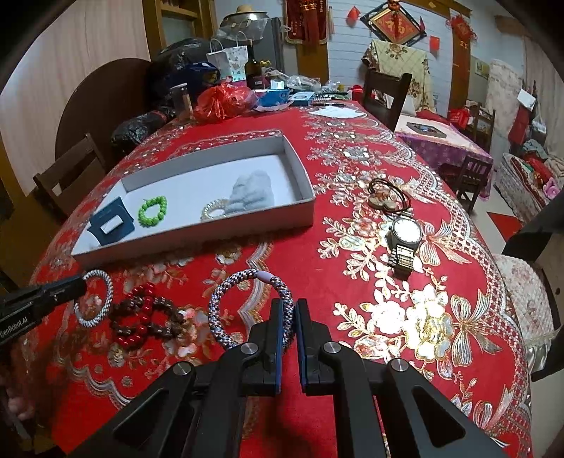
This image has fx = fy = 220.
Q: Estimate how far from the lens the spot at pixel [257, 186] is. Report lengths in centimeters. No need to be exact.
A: The depth is 22 cm.
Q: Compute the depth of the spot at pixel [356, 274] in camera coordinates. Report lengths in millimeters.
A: Approximately 184 mm.
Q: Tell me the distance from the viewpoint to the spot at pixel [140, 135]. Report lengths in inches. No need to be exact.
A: Looks like 29 in.
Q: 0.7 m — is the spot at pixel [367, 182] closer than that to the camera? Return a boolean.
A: True
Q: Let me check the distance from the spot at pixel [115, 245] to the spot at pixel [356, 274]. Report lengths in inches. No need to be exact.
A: Roughly 10 in in a straight line.
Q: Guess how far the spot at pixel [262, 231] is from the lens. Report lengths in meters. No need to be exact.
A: Maybe 0.23 m.
